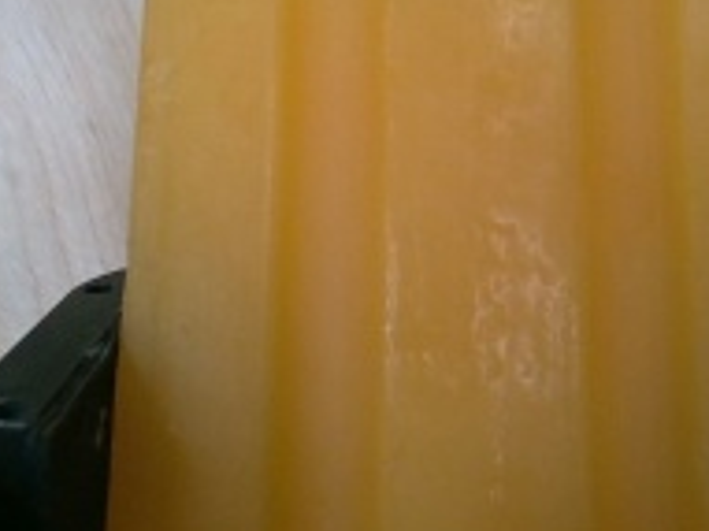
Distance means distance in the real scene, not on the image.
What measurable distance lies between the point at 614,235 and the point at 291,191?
0.032 m

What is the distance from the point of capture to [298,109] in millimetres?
80

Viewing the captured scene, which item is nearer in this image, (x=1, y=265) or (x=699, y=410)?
(x=699, y=410)

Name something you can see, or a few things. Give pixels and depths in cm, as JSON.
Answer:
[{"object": "ridged orange block", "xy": [480, 310], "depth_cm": 7.5}]

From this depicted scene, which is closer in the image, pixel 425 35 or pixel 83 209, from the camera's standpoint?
pixel 425 35

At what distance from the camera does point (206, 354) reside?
0.076 metres

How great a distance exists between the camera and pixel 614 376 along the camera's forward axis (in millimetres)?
75

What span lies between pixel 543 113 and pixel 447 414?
3.1 cm

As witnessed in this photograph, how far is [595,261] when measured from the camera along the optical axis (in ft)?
0.252

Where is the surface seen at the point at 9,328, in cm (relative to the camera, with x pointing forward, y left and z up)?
(12.2, 5.2, -0.9)

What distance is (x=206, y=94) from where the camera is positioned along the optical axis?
0.080 m

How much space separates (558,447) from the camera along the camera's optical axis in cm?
7.4

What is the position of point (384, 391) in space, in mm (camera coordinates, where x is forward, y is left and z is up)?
(74, -3, -12)

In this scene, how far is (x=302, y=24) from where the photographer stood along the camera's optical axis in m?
0.081

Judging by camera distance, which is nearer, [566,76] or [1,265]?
[566,76]

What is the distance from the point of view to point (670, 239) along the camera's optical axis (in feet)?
0.252

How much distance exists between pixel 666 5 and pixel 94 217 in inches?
3.36

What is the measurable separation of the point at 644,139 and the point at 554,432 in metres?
0.030
